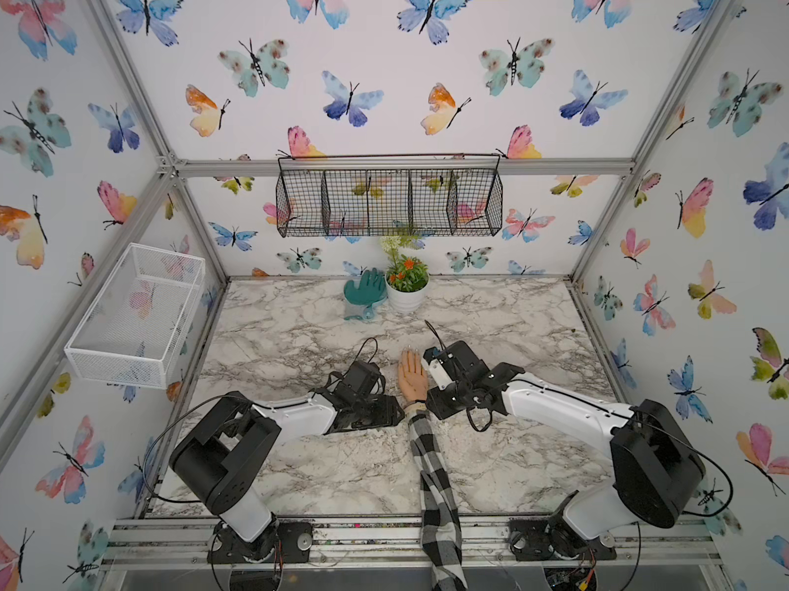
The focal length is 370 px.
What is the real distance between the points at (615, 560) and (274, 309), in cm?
103.1
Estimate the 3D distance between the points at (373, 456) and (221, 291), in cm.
77.4
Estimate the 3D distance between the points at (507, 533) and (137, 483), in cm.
82.8
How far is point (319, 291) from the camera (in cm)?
120.1
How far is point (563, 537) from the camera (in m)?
0.65
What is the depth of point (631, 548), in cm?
74.8
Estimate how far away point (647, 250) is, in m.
0.95
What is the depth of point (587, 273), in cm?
122.2
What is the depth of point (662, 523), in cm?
44.8
